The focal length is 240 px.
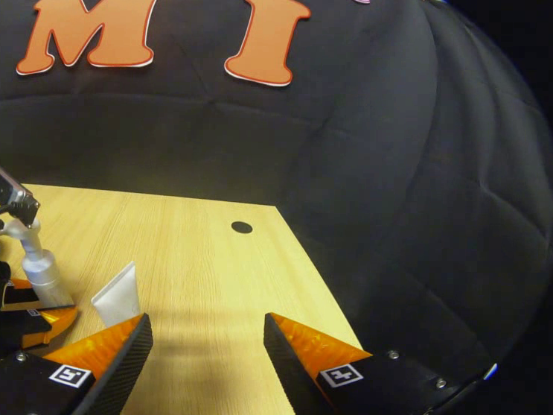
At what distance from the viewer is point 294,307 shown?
380 mm

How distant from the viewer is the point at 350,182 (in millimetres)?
724

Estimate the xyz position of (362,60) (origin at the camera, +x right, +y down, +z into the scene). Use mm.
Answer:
(269, -429, 494)

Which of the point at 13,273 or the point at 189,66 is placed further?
the point at 189,66

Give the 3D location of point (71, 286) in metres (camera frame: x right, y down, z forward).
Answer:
(-0.298, 0.139, 0.244)

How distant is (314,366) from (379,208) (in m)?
0.748

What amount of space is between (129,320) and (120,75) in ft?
1.675

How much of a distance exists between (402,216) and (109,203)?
837mm

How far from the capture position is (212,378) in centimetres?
21.6

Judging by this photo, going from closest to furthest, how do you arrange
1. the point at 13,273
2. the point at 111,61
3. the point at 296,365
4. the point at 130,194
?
the point at 296,365 → the point at 13,273 → the point at 111,61 → the point at 130,194

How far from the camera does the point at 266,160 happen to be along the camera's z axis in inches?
23.87

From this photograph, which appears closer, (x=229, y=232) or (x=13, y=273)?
(x=13, y=273)

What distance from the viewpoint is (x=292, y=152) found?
610 millimetres

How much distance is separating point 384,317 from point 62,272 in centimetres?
87.1

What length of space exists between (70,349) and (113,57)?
0.543m

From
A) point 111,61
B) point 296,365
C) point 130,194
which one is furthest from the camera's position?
point 130,194

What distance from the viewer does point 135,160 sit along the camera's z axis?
1.623 ft

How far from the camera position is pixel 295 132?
0.576 meters

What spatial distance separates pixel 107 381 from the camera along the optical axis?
0.050 meters

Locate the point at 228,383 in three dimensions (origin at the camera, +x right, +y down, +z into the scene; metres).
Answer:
(-0.037, 0.244, 0.217)

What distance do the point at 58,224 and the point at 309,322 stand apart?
54.0cm

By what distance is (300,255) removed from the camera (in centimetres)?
53.6

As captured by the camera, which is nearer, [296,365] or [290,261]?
[296,365]
